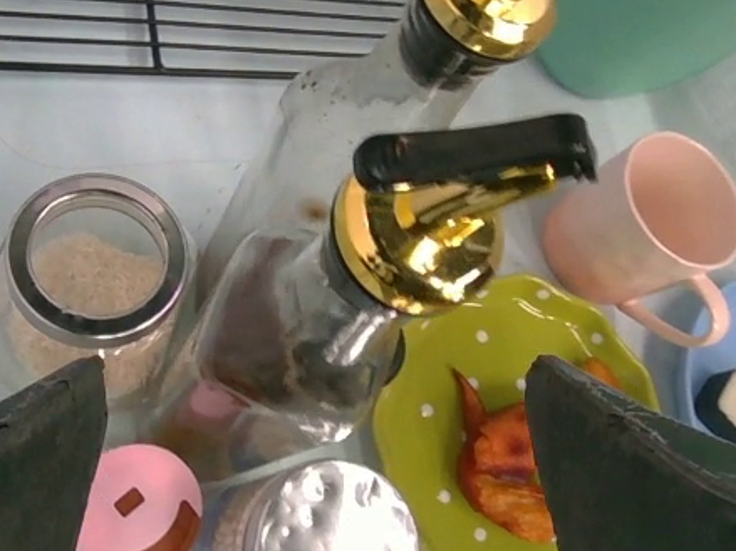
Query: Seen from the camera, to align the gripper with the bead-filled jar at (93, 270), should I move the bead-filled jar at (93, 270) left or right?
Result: right
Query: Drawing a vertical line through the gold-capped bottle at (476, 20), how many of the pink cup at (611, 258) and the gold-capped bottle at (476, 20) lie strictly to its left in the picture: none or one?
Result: none
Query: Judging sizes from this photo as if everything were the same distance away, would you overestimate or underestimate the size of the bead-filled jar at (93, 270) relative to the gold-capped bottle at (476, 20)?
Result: underestimate
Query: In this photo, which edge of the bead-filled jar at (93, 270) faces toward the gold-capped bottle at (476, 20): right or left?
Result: right
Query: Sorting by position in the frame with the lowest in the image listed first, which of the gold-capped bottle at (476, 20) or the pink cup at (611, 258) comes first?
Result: the pink cup
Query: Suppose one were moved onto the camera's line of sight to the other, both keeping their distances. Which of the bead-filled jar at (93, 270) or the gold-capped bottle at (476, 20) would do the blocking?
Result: the gold-capped bottle
